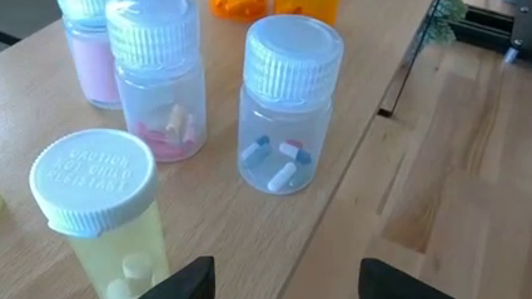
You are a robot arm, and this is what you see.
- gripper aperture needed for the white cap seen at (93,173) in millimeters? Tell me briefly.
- Approximately 26 millimetres.
